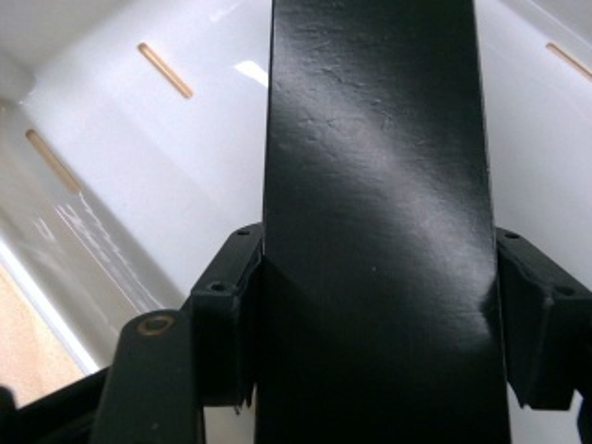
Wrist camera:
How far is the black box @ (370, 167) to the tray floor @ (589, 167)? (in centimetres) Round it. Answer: 11cm
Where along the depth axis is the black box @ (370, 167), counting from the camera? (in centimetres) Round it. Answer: 9cm
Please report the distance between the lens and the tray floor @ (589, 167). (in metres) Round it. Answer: 0.14m
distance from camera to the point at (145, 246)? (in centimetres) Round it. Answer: 15cm
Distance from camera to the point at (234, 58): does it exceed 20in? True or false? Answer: False
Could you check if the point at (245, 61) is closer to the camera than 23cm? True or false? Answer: True
